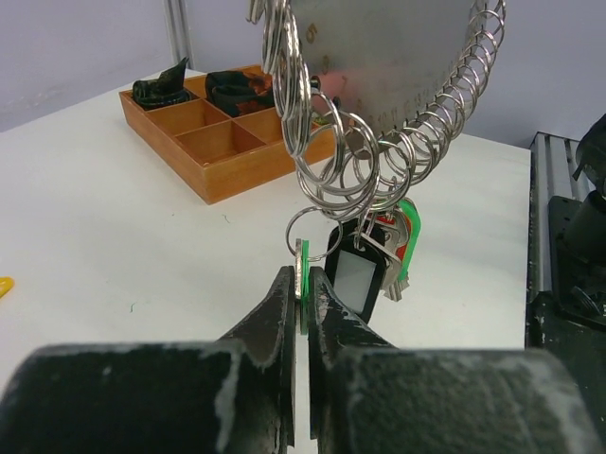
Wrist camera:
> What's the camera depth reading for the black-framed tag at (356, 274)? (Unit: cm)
roughly 14.6 centimeters
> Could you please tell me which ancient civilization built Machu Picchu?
Machu Picchu was built by the Inca civilization.
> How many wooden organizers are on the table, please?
One
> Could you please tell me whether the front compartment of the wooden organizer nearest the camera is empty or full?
Empty
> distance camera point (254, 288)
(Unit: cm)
roughly 33.3 centimeters
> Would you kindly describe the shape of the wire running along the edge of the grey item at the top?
Looping spiral coils
